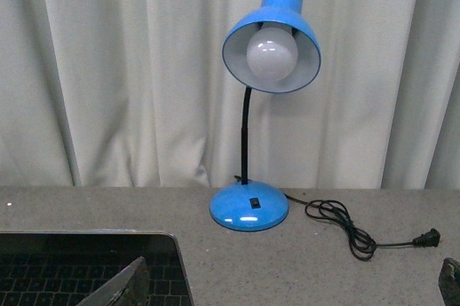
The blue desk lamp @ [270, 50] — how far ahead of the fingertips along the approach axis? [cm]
33.3 centimetres

